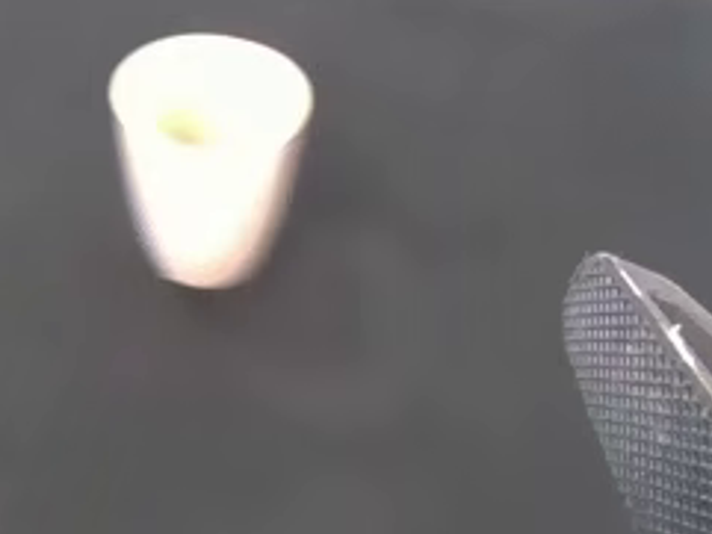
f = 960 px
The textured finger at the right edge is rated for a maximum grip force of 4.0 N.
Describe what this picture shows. A bright cream-white cup is at the upper left against a plain dark grey surface, with a clear, grid-textured gripper finger at the lower right.
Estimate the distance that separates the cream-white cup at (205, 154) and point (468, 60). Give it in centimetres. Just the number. 28.6
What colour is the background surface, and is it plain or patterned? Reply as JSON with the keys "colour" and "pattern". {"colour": "dark grey", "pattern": "plain"}
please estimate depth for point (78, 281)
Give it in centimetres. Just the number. 46.4
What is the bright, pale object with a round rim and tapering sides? A cream-white cup
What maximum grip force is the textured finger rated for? The textured finger is rated for a maximum grip force of 4.0 N.
